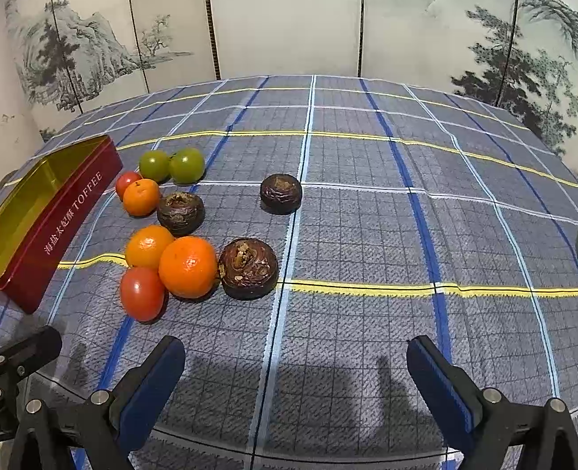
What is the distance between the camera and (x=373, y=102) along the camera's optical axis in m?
0.414

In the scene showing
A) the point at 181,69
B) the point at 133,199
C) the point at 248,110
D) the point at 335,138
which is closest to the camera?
the point at 133,199

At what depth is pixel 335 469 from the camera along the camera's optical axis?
97 millimetres

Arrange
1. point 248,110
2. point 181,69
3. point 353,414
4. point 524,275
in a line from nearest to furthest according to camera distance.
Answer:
1. point 353,414
2. point 524,275
3. point 248,110
4. point 181,69

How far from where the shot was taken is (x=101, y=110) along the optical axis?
58.8cm

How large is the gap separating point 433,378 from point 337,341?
7.7cm

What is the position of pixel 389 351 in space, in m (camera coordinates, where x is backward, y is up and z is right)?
(-0.140, -0.066, 0.058)

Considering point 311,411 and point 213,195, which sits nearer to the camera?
point 311,411

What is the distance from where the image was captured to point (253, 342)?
15.0 cm

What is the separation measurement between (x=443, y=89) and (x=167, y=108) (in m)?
0.832

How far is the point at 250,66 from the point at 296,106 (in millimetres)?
600

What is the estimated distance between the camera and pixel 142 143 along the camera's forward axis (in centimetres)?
35.5

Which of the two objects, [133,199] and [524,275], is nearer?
[524,275]

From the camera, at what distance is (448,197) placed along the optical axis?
9.22 inches

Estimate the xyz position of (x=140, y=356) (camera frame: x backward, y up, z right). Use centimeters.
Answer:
(-14.2, -7.5, -9.5)

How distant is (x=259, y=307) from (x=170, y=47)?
1152 mm

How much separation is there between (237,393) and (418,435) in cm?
10.2

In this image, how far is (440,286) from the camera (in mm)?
165

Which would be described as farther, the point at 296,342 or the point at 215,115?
the point at 215,115

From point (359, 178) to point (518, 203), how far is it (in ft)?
0.644

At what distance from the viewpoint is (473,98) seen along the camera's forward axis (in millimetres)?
683

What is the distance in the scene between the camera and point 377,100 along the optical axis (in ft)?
1.395

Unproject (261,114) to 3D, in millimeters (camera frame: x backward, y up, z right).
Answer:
(-382, 181, -42)
